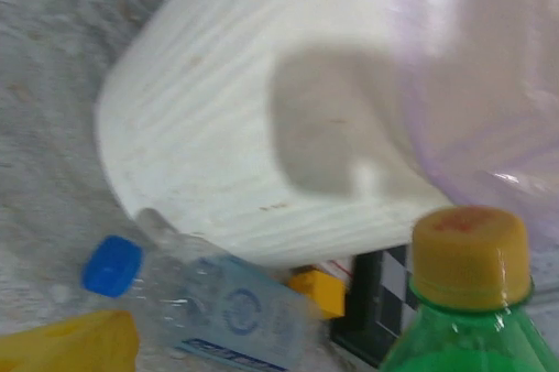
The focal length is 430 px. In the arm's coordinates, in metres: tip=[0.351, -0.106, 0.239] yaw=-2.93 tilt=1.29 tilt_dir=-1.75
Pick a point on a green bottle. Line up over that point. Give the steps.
Green bottle: at (474, 370)
Spot straight below the gripper: below the picture
Offset right in the picture ≈ 0.036 m
Offset up in the picture ≈ -0.004 m
Picture right, in the arm's axes = (cos(yaw), sin(yaw)) = (cos(-2.93), sin(-2.93)) = (-0.978, -0.210)
Picture up, in the arm's axes = (-sin(yaw), cos(yaw)) = (0.210, -0.978)
Move = offset right × picture right + offset up × picture up = 0.036 × (-0.978, -0.210) + (-0.004) × (0.210, -0.978) = (-0.036, -0.004) m
Goal = tip + move = (0.351, -0.106) + (-0.036, -0.004) = (0.315, -0.110) m
Distance to move = √((-0.036)² + (-0.004)²) = 0.036 m
Lined up before the move (within 0.02 m)? 0.036 ≥ 0.02, so no
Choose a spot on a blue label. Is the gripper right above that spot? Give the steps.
Blue label: at (196, 345)
Spot straight below the gripper: below the picture
Offset right in the picture ≈ 0.082 m
Offset up in the picture ≈ 0.043 m
Picture right, in the arm's axes = (cos(yaw), sin(yaw)) = (cos(-2.93), sin(-2.93)) = (-0.978, -0.210)
Picture up, in the arm's axes = (-sin(yaw), cos(yaw)) = (0.210, -0.978)
Move = offset right × picture right + offset up × picture up = 0.082 × (-0.978, -0.210) + 0.043 × (0.210, -0.978) = (-0.071, -0.059) m
Goal = tip + move = (0.351, -0.106) + (-0.071, -0.059) = (0.280, -0.165) m
Distance to move = √((-0.071)² + (-0.059)²) = 0.092 m
Lined up (within 0.02 m)? 0.092 ≥ 0.02, so no
